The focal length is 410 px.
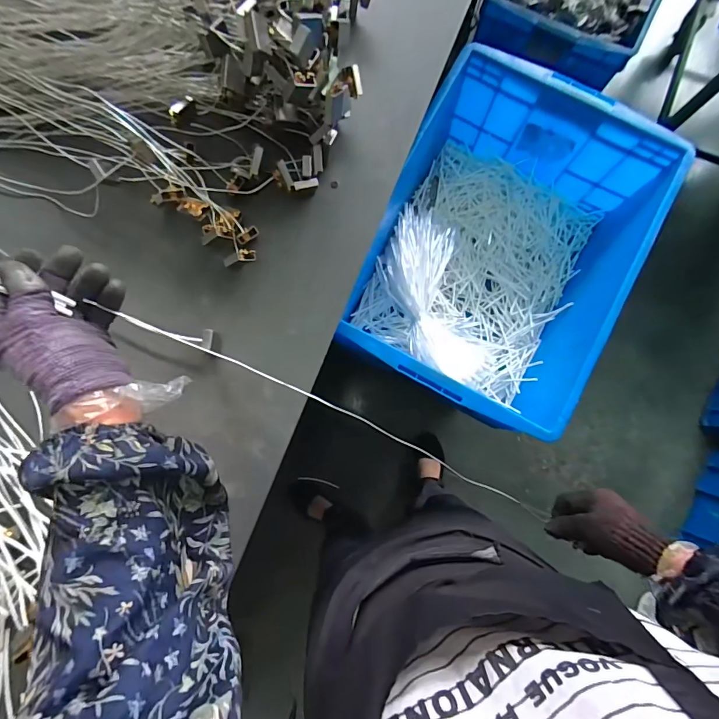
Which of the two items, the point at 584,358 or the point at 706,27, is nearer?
the point at 584,358

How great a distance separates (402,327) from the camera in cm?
81.8

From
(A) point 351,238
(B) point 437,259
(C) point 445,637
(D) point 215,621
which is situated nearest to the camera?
(C) point 445,637

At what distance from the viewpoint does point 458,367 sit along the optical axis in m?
0.728

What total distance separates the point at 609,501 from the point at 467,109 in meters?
0.706

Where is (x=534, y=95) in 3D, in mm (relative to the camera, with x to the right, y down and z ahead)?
(293, -441, 693)

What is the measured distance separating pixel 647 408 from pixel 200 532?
1.117 m

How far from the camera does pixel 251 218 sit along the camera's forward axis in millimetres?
538

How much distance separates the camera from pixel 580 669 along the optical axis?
0.197 m

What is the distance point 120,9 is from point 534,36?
3.169 feet

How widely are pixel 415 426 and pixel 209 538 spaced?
2.844ft

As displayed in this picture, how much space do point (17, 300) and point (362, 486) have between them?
3.059 ft

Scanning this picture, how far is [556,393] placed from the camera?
65.0 cm

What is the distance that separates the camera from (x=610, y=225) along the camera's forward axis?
2.567 feet

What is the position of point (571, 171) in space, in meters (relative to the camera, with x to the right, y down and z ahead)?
(0.396, -0.352, 0.775)

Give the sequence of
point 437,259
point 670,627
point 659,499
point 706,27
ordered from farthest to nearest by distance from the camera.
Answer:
point 706,27 > point 659,499 > point 437,259 > point 670,627

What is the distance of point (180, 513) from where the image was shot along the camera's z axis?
0.351m

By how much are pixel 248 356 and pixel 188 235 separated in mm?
178

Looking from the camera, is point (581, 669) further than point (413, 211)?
No

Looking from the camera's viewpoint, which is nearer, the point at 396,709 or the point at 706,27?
the point at 396,709

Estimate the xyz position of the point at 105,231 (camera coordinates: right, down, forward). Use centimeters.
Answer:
(-32.5, -16.4, 53.0)

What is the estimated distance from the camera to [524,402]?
73.6 centimetres

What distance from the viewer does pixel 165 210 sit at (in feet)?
1.764
